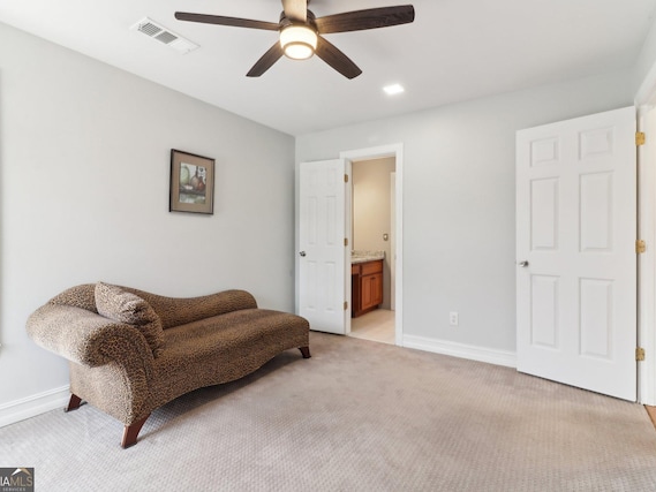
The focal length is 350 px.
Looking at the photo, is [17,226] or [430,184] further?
[430,184]

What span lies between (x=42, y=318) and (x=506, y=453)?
8.90 feet

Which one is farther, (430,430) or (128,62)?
(128,62)

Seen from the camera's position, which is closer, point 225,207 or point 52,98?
point 52,98

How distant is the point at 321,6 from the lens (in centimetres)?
192

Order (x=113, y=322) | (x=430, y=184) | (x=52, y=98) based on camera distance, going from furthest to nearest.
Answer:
(x=430, y=184) → (x=52, y=98) → (x=113, y=322)

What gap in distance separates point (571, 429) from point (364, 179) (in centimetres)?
435

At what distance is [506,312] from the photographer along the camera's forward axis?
10.1 ft

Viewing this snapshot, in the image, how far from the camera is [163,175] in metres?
2.99

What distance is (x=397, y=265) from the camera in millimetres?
3678

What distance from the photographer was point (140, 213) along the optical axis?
9.26ft

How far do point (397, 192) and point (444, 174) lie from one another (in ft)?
1.68

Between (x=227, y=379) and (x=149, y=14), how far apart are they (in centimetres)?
236

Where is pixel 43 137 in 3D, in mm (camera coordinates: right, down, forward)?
(-1861, -710, 2288)

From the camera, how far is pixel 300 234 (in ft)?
14.2

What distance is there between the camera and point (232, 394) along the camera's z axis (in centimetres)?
252

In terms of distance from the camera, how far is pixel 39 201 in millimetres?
2270

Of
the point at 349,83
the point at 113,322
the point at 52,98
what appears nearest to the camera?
the point at 113,322

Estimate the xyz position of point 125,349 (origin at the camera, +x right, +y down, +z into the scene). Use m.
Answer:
(-1.07, 0.55, 1.85)

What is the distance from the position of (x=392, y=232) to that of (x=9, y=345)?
453 cm

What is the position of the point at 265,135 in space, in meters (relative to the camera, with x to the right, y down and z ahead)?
(-0.72, -1.28, 4.04)

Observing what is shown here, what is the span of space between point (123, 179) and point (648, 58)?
12.1 ft

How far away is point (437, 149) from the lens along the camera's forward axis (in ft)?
11.2
